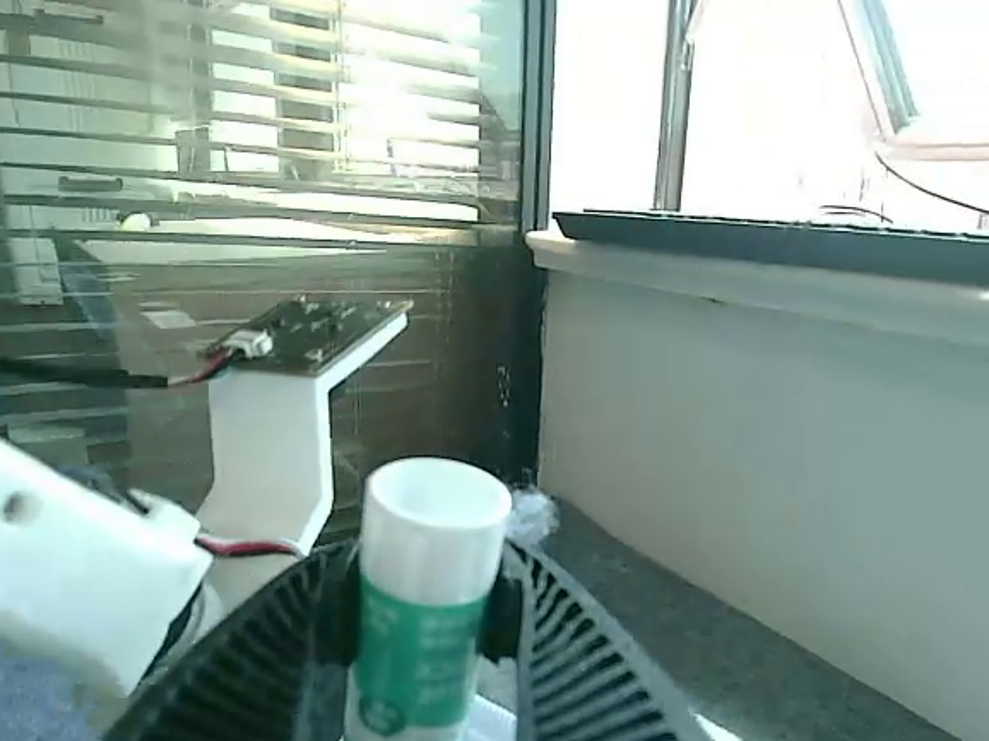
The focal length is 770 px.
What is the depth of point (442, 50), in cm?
69.5
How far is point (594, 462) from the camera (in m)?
0.733
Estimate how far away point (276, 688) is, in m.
0.090
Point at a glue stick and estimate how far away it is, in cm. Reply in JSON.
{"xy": [414, 675], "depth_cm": 11.0}
